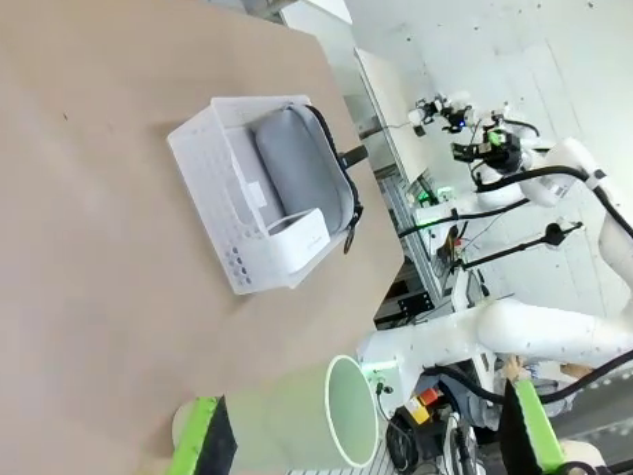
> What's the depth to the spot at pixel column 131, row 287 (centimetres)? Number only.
41.4
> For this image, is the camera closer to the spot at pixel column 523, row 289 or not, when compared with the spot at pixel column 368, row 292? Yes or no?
No.
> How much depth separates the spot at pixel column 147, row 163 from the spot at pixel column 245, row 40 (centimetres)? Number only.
30.6
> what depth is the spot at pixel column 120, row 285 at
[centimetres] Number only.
40.3
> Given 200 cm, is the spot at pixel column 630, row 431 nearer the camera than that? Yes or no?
No.
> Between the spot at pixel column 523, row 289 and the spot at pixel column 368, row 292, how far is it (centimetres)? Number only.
328.7
